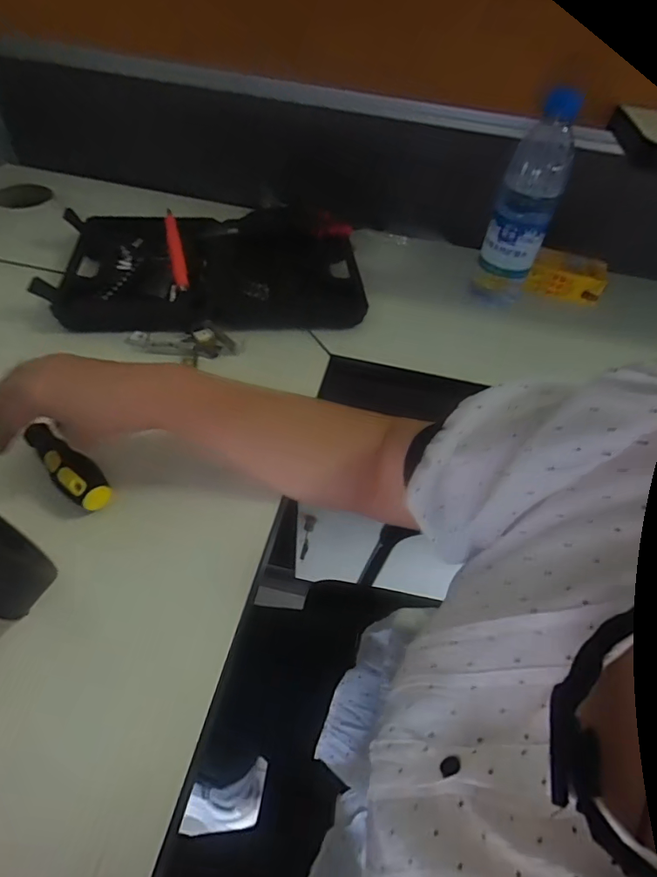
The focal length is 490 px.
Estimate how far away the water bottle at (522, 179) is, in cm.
54.6
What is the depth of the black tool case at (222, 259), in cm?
58.8
